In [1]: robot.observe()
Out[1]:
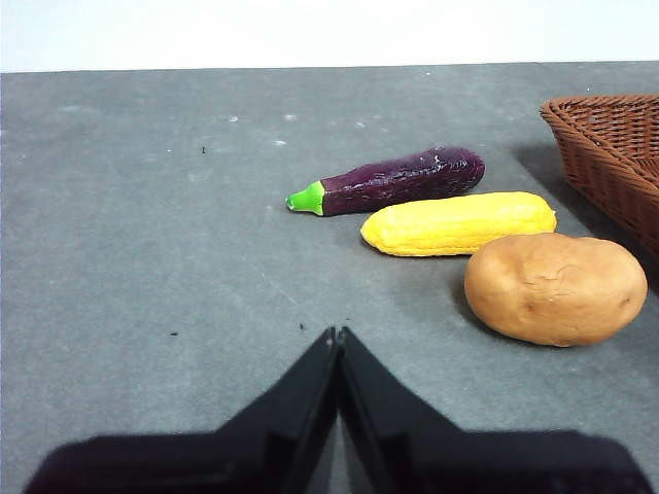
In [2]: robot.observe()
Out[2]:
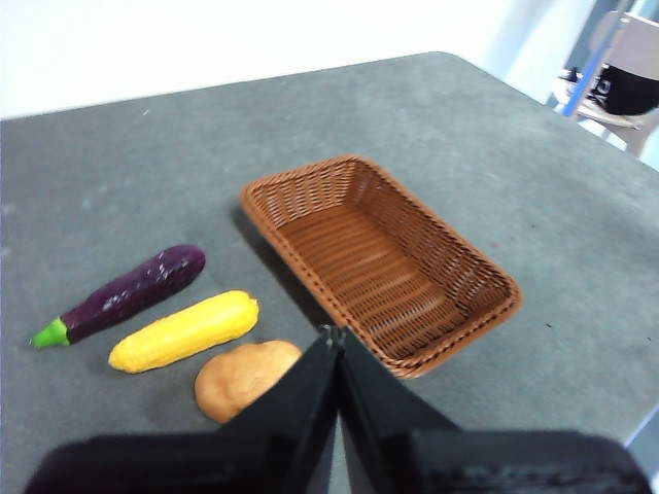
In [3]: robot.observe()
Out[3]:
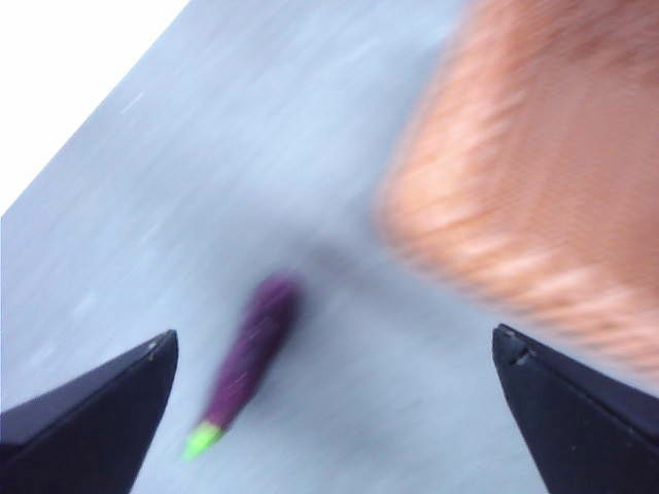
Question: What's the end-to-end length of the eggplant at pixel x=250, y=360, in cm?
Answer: 16 cm.

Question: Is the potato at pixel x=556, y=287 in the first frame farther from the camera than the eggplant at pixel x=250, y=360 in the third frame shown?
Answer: No.

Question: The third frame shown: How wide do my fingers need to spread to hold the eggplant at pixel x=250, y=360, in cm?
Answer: 4 cm.

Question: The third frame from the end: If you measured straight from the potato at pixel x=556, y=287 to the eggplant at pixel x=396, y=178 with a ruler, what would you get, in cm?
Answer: 17 cm.

